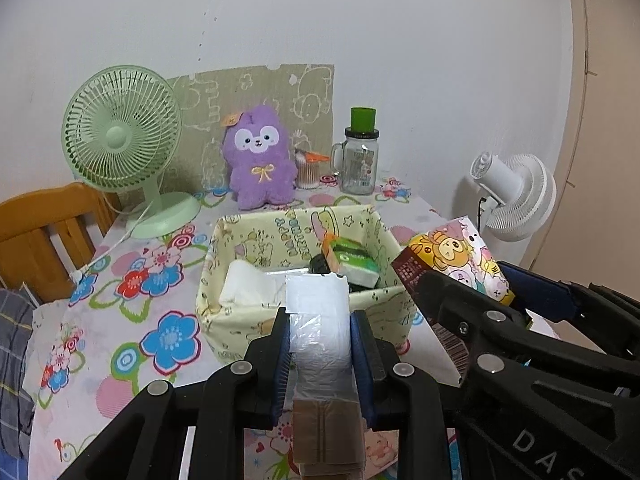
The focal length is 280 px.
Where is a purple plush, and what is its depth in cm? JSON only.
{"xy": [262, 160], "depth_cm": 50.6}
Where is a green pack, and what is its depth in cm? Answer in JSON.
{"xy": [352, 263], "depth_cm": 29.1}
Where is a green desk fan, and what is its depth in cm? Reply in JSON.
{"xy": [123, 146], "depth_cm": 31.8}
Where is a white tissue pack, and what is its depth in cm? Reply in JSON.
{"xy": [248, 285], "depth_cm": 26.7}
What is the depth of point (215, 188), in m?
0.626
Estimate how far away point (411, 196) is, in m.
0.588
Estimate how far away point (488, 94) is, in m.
0.652
